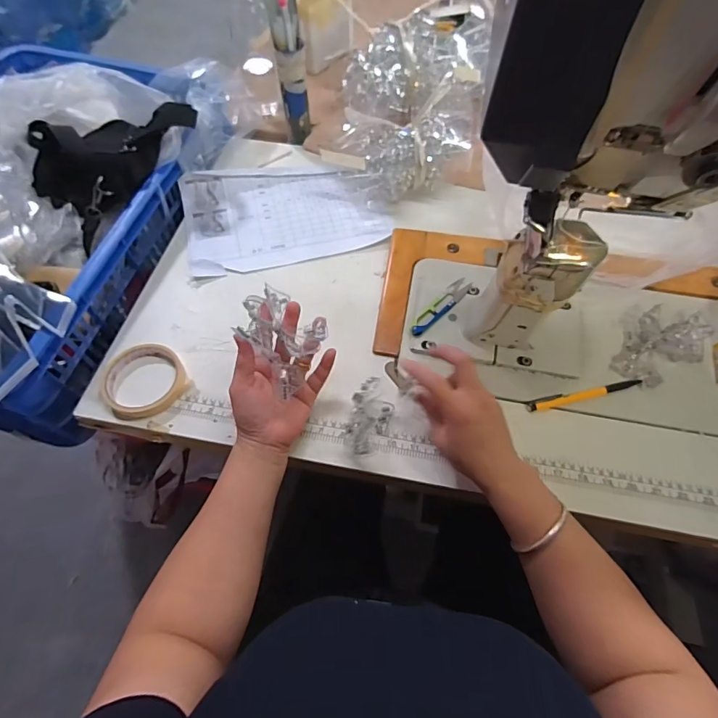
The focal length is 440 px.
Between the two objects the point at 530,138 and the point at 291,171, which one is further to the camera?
the point at 291,171

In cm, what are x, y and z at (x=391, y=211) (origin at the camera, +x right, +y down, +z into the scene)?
(5.0, -22.2, 66.0)

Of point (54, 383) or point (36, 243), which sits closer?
point (54, 383)

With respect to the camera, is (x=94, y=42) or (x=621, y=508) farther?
(x=94, y=42)

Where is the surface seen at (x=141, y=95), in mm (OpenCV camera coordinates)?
(-334, -405, 673)

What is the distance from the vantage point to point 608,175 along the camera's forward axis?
0.285 m

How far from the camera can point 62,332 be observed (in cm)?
48.4

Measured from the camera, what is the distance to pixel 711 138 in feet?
0.665

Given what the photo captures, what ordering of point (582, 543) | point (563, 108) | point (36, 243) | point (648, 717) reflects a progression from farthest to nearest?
point (36, 243) > point (582, 543) > point (648, 717) > point (563, 108)

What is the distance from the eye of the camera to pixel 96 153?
565 mm

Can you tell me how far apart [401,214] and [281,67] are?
0.269 meters

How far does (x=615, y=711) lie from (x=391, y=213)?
598mm

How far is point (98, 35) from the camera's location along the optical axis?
2.063 meters

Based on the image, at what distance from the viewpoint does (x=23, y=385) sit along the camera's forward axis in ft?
1.536

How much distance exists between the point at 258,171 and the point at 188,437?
43.4 cm

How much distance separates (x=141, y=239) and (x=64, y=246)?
9.6 centimetres

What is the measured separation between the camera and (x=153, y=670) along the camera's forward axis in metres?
0.302

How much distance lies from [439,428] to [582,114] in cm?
27.8

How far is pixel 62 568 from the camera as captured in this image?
1.061 metres

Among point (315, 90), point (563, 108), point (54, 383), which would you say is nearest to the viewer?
point (563, 108)

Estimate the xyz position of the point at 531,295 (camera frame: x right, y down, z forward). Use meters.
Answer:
(0.163, -0.060, 0.412)

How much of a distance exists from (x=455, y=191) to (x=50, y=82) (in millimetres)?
613

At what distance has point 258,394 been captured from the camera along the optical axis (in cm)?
43.0
